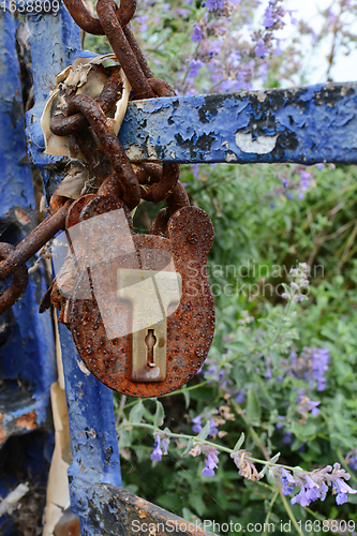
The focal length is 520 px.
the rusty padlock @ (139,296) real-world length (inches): 3.9
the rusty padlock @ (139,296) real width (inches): 2.8
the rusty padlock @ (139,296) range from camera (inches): 10.3
